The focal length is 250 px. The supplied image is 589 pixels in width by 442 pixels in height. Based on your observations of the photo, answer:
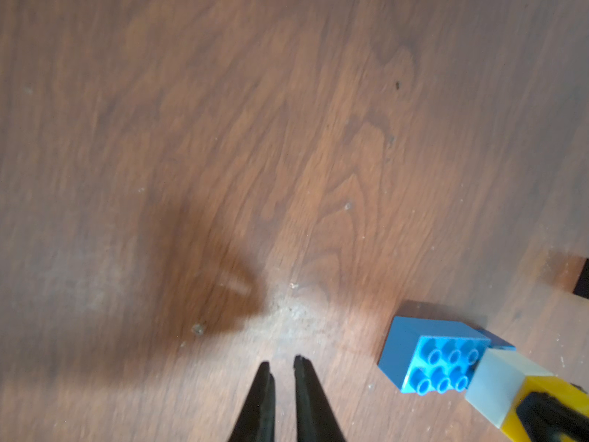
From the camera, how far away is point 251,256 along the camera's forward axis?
0.334ft

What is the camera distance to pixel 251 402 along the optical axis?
0.232 ft

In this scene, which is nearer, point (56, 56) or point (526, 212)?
point (56, 56)

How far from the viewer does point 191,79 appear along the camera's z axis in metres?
0.081

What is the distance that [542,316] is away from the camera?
20.8 cm

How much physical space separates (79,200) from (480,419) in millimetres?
309

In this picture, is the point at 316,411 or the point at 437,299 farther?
the point at 437,299

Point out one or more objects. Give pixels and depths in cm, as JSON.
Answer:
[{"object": "light-blue brick", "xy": [437, 360], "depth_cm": 13.2}]

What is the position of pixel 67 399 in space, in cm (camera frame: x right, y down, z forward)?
(-8.3, 6.0, 8.7)

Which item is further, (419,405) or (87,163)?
(419,405)

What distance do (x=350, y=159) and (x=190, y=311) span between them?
89 millimetres

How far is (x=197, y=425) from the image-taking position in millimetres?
110

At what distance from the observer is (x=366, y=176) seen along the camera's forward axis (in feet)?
0.376

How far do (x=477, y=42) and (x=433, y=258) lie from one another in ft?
0.340

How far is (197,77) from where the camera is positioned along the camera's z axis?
0.267 ft

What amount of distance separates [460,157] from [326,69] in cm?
8.8

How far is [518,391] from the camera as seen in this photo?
5.01 inches

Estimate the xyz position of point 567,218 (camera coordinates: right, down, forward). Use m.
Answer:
(0.202, -0.002, 0.187)
